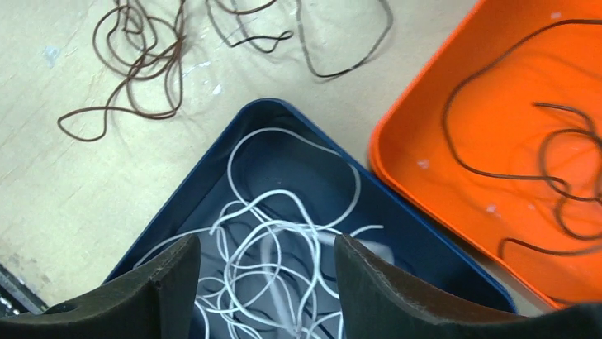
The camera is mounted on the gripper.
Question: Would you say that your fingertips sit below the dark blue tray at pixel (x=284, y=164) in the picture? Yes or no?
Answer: Yes

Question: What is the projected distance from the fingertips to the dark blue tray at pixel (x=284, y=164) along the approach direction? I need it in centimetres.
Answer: 9.6

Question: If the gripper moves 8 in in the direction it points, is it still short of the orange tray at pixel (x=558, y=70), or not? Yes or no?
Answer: No

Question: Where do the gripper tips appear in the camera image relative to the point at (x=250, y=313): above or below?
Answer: Above

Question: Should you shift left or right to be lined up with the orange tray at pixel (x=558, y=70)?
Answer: right

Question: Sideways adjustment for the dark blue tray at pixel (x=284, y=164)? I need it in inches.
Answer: right by 0.5

